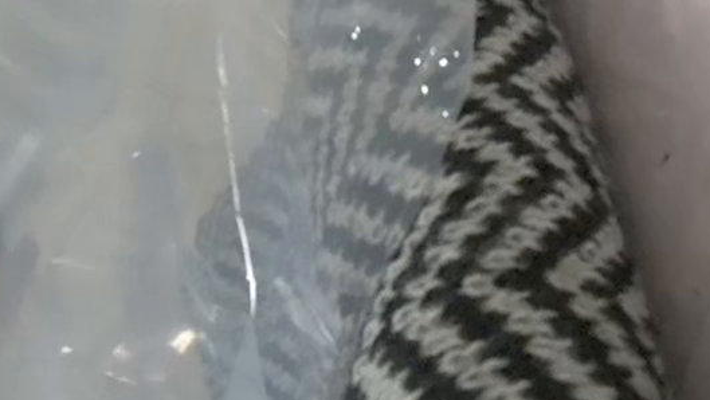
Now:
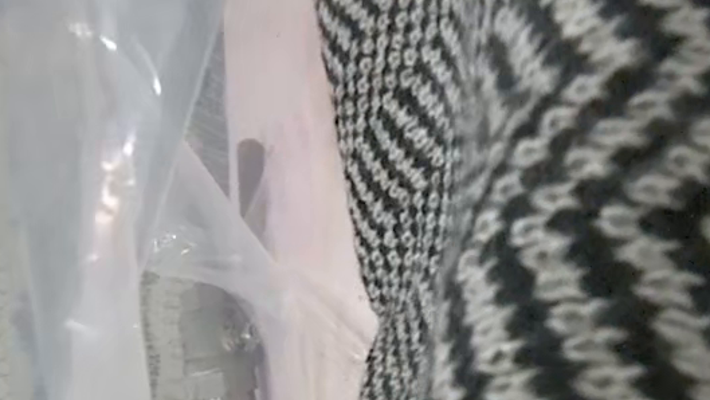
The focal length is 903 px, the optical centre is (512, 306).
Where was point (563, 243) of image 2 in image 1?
moved
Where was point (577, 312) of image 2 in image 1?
moved
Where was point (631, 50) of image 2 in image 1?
moved
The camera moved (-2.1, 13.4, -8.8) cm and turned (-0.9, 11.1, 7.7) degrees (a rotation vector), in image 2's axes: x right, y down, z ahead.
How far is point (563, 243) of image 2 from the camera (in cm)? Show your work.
Match in image 1: it moved, so can't triangulate
Estimated depth: about 9.1 cm
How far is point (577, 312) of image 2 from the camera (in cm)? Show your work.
Match in image 1: it moved, so can't triangulate
Estimated depth: about 8.7 cm
